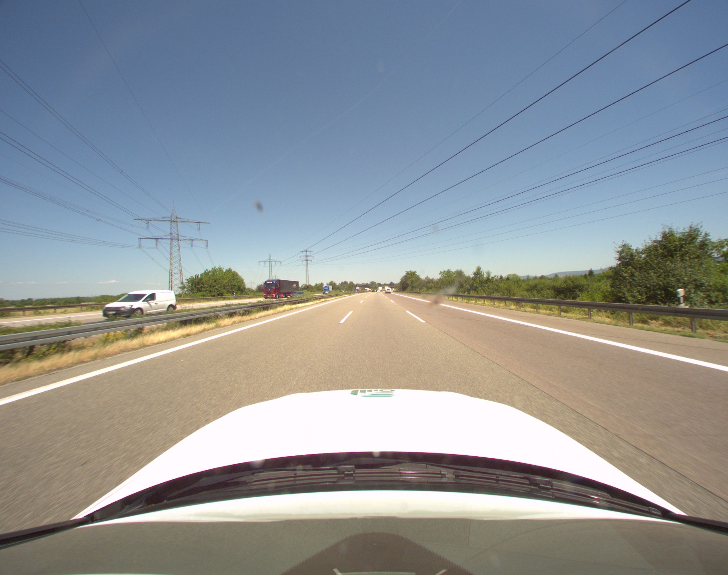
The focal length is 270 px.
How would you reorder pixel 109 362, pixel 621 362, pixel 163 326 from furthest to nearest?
pixel 163 326 → pixel 109 362 → pixel 621 362

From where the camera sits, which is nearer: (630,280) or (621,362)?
(621,362)

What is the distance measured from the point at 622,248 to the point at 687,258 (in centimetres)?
241

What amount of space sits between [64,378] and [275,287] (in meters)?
51.8

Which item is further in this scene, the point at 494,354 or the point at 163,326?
the point at 163,326

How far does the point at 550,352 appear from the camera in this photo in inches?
244

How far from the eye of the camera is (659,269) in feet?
42.8

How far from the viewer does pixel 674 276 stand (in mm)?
12239

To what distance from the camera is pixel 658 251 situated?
13264 mm

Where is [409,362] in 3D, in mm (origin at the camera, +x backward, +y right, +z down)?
(-5542, 814, 1535)

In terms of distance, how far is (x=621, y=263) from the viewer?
1472 centimetres

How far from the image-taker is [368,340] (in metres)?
7.96

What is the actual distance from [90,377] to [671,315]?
15.3m

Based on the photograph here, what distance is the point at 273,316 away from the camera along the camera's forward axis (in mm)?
16674

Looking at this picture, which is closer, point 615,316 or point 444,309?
point 615,316

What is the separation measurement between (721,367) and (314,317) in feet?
46.7

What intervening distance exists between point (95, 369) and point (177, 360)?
1.38m

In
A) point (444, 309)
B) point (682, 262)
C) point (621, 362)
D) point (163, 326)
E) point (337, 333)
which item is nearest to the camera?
point (621, 362)

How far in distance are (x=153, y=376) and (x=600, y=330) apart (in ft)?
40.3

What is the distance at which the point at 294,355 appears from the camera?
6.22m

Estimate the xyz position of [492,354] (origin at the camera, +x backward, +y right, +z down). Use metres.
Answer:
(-6.10, 2.75, 1.52)

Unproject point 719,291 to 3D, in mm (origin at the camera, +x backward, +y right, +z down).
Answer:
(-11667, 15014, 232)

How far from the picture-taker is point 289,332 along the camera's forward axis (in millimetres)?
9805
